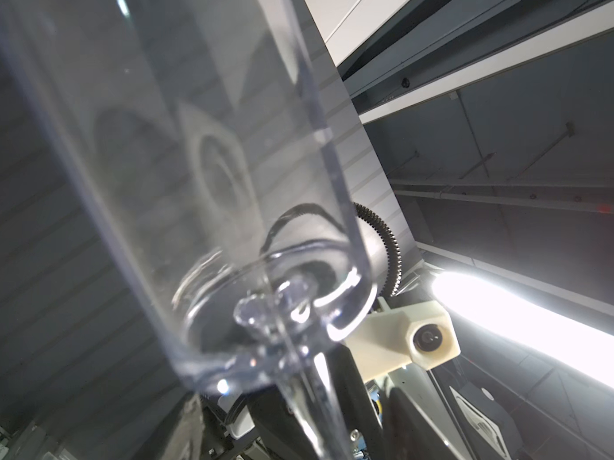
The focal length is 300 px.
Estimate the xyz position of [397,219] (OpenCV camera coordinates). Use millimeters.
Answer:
(229, -25, 773)

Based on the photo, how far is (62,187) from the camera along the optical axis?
54.1 centimetres

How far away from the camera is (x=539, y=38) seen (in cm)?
133.4

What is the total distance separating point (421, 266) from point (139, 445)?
0.797 metres

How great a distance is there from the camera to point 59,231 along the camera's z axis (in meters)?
0.548

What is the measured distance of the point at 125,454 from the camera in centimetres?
64.9

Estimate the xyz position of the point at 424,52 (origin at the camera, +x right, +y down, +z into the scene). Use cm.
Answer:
(95.4, -135.5, 250.6)

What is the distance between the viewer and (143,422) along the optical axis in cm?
65.1

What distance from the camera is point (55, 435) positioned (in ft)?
1.963

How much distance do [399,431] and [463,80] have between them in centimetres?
209.4

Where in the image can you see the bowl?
[166,154]

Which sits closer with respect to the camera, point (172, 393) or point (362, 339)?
point (362, 339)

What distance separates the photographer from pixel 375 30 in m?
2.187

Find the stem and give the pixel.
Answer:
(309, 411)

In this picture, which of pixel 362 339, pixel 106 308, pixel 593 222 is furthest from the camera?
pixel 593 222

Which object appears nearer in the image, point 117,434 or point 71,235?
point 71,235

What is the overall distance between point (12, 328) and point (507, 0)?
8.403ft

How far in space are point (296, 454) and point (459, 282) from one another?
2.066ft

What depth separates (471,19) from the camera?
2.024 metres
